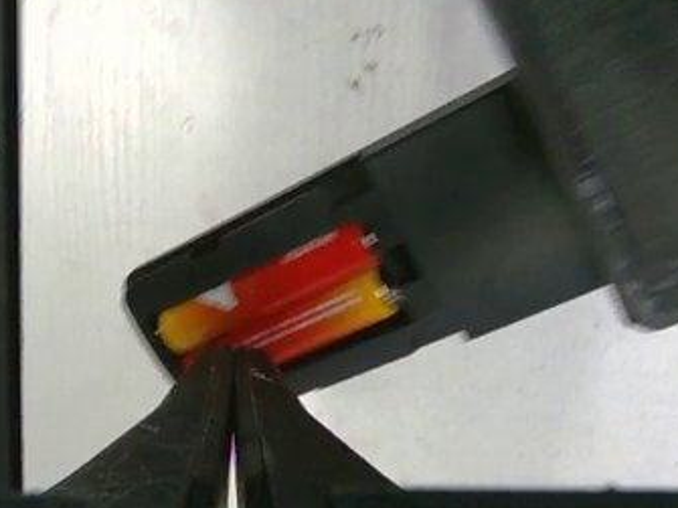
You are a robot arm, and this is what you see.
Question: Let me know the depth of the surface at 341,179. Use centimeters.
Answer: 13.2 centimeters

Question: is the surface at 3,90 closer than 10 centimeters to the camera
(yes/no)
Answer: No

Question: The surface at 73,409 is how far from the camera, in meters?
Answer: 0.287 meters

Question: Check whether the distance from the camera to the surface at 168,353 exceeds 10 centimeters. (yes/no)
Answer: Yes

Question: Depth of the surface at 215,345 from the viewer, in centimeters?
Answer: 14.1 centimeters

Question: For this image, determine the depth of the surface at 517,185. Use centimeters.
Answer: 12.6 centimeters

